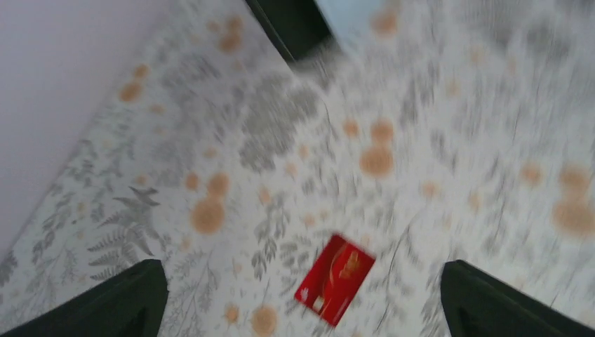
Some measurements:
| forward distance from fingertips along the gripper's axis to the red credit card | 182 millimetres |
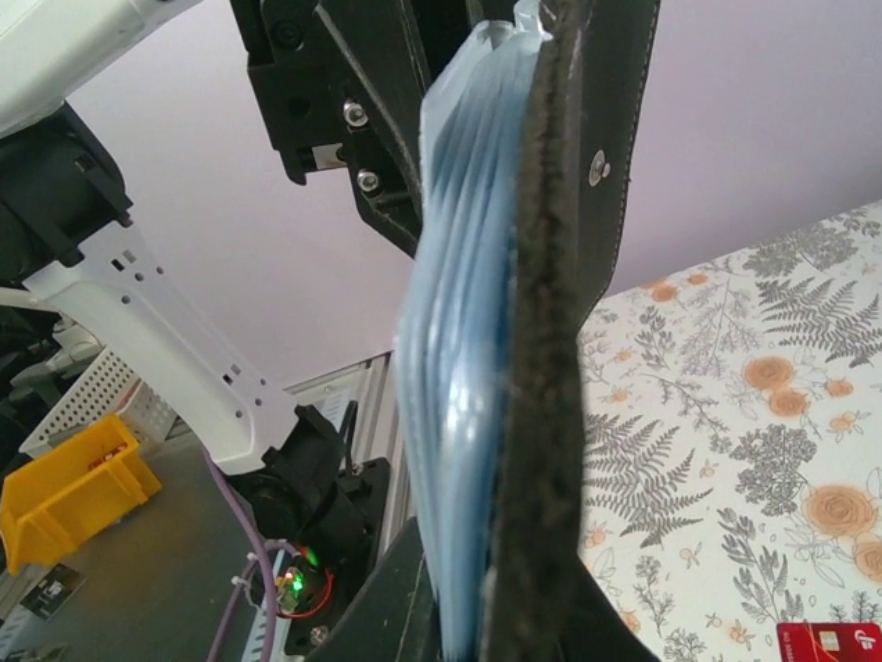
| forward distance from fingertips along the gripper's axis to the red credit card | 169 millimetres |
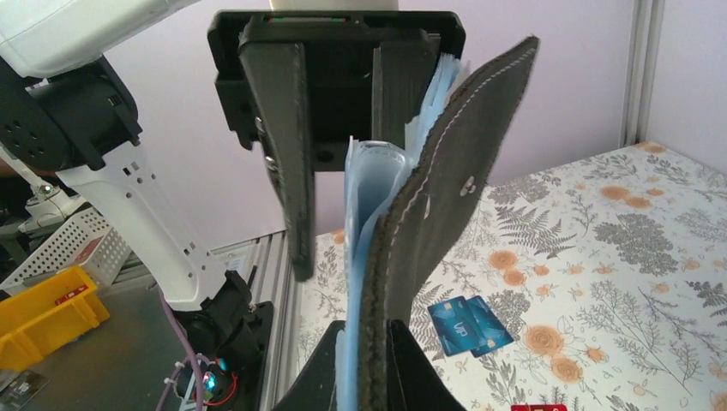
| forward distance from fingertips along the gripper's axis to the blue card at x=455, y=324 | 307 millimetres |
